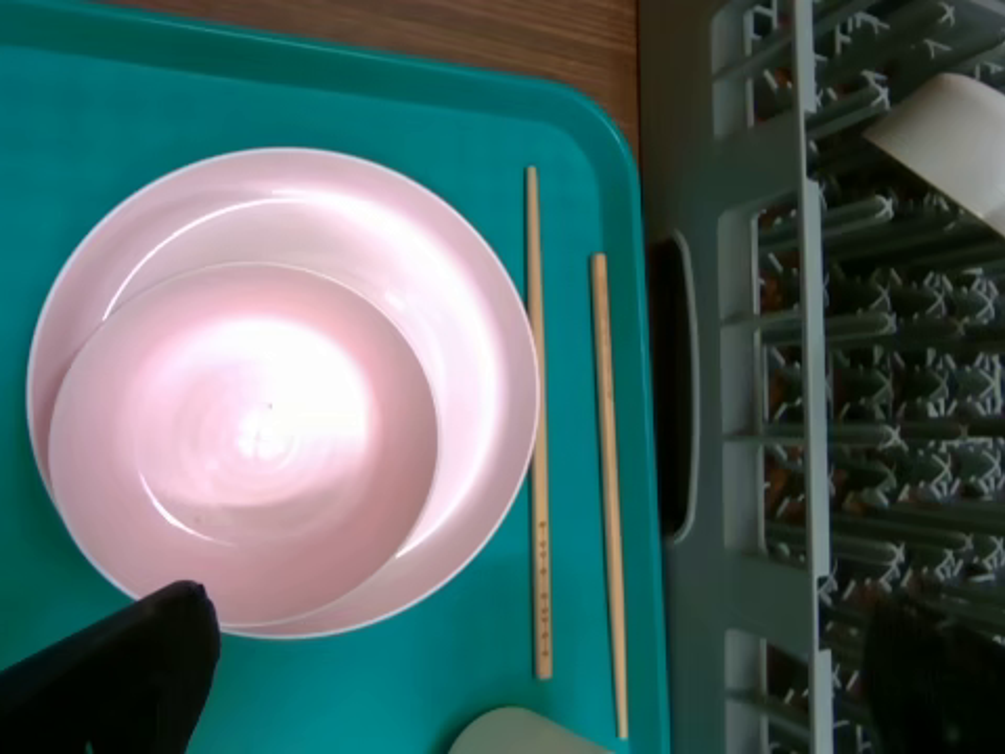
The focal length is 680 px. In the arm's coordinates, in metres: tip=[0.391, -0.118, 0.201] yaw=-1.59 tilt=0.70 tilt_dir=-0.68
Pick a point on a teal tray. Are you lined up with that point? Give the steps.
Teal tray: at (49, 101)
Going straight down, the gripper lands at: (309, 494)
Gap right in the picture ≈ -0.095 m
Gap up in the picture ≈ 0.142 m
Picture right, in the arm's axes = (cos(yaw), sin(yaw)) = (cos(-1.59), sin(-1.59)) = (-0.019, -1.000)
Picture up, in the arm's axes = (-sin(yaw), cos(yaw)) = (1.000, -0.019)
Move = gap right × picture right + gap up × picture up = -0.095 × (-0.019, -1.000) + 0.142 × (1.000, -0.019) = (0.144, 0.092) m
New position = tip + move = (0.391, -0.118) + (0.144, 0.092) = (0.535, -0.026) m
Distance to move = √(0.144² + 0.092²) = 0.171 m
Lined up (within 0.02 m)? 0.171 ≥ 0.02, so no
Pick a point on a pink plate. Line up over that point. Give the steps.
Pink plate: at (243, 447)
Going straight down, the gripper lands at: (309, 494)
Gap right in the picture ≈ -0.025 m
Gap up in the picture ≈ 0.020 m
Picture right, in the arm's axes = (cos(yaw), sin(yaw)) = (cos(-1.59), sin(-1.59)) = (-0.019, -1.000)
Picture up, in the arm's axes = (-sin(yaw), cos(yaw)) = (1.000, -0.019)
Move = gap right × picture right + gap up × picture up = -0.025 × (-0.019, -1.000) + 0.020 × (1.000, -0.019) = (0.020, 0.025) m
New position = tip + move = (0.391, -0.118) + (0.020, 0.025) = (0.411, -0.093) m
Distance to move = √(0.020² + 0.025²) = 0.032 m
Already lined up (within 0.02 m)? 0.032 ≥ 0.02, so no
